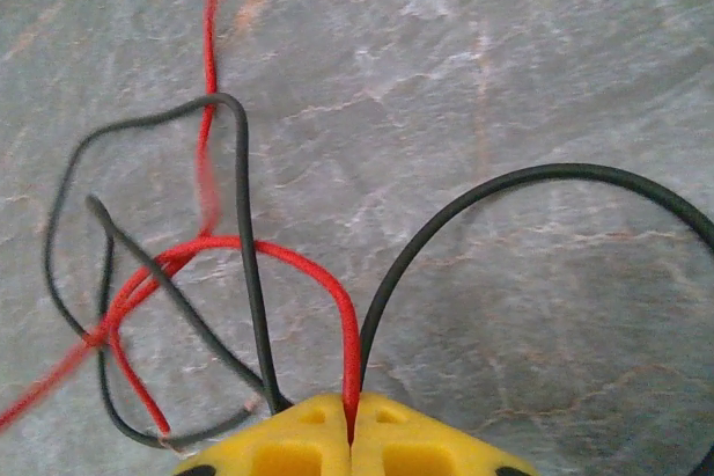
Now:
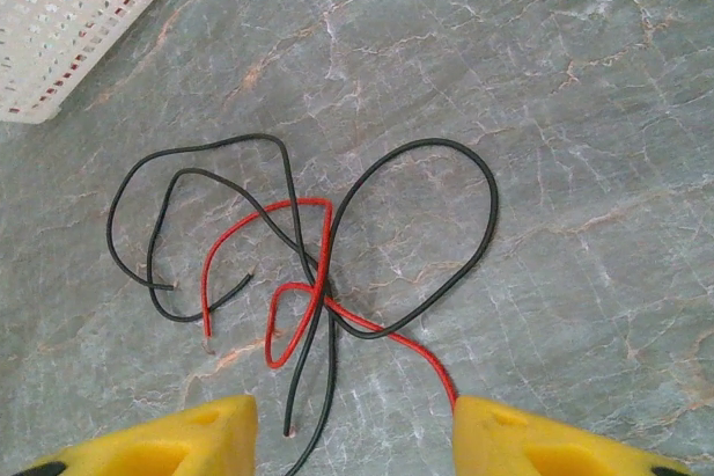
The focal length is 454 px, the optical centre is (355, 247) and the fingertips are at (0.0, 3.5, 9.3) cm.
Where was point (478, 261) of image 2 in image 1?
out of view
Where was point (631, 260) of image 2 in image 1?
out of view
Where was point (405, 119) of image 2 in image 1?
[611, 125]
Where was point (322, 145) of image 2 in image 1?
[398, 164]
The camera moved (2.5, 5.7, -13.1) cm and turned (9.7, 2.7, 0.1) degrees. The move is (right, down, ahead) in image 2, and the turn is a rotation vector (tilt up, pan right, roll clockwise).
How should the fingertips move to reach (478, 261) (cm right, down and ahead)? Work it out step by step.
Match in image 1: out of view, so can't triangulate
Depth: about 20.4 cm
Right of the camera = (x - centre x) * depth / focal length = (478 - 355) * 20.4 / 454 = 5.5 cm
Down from the camera = (y - centre y) * depth / focal length = (261 - 247) * 20.4 / 454 = 0.6 cm
Offset = (right, down, depth) - fingertips = (5.5, 0.6, 20.4) - (0.0, 3.5, 9.3) = (5.5, -2.9, 11.1) cm
Between the fingers? no
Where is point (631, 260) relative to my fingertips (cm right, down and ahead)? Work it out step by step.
Match in image 1: out of view, so can't triangulate
Depth: about 17.6 cm
Right of the camera = (x - centre x) * depth / focal length = (631 - 355) * 17.6 / 454 = 10.7 cm
Down from the camera = (y - centre y) * depth / focal length = (260 - 247) * 17.6 / 454 = 0.5 cm
Offset = (right, down, depth) - fingertips = (10.7, 0.5, 17.6) - (0.0, 3.5, 9.3) = (10.7, -3.0, 8.3) cm
Between the fingers? no
